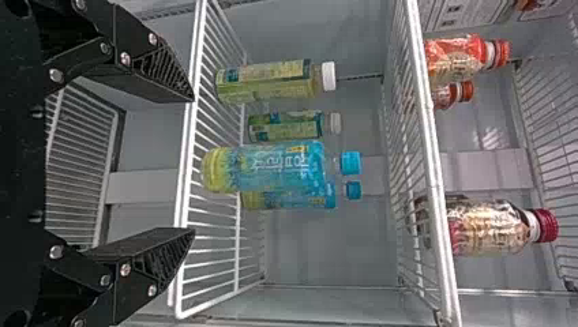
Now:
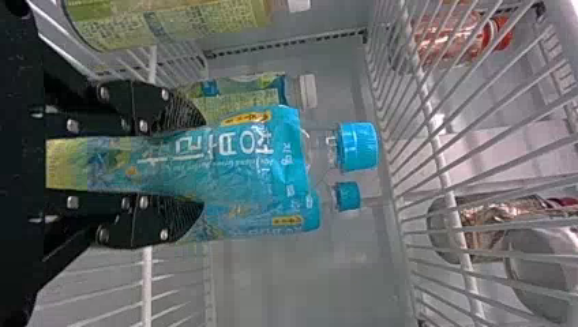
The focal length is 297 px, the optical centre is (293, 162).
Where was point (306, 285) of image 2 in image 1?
[326, 249]
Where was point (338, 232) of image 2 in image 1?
[352, 216]
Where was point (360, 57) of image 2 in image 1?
[377, 95]
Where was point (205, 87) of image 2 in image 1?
[271, 118]
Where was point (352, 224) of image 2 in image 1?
[362, 211]
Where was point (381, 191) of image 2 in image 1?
[383, 190]
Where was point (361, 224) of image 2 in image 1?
[369, 212]
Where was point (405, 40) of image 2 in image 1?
[396, 97]
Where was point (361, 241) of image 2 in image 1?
[367, 224]
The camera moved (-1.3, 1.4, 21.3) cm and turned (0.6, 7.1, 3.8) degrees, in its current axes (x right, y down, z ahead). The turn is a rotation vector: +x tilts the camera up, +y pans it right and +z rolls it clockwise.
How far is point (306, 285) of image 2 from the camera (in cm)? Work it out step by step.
Same point in image 1: (326, 249)
Lens distortion: small
Without the rotation = (326, 249) rotated by (-0.6, -7.1, -3.8) degrees = (295, 251)
Parallax in y = 251 − 285 = -34 px
Pixels from centre = 251 − 162 = 89 px
Depth = (focal length × move down − pixels from centre × move ahead) / parallax = (297 × 1.4 − 89 × 21.3) / (-34) = (415.8 − 1895.7) / (-34) = -1479.9 / (-34) = 43.5 cm
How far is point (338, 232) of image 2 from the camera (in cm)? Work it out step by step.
Same point in image 1: (352, 216)
Lens distortion: small
Without the rotation = (352, 216) rotated by (-0.6, -7.1, -3.8) degrees = (318, 215)
Parallax in x = 318 − 338 = -20 px
Pixels from centre = 318 − 293 = 25 px
Depth = (focal length × move right − pixels from centre × move ahead) / parallax = (297 × (-1.3) − 25 × 21.3) / (-20) = (-386.1 − 532.5) / (-20) = -918.6 / (-20) = 45.9 cm
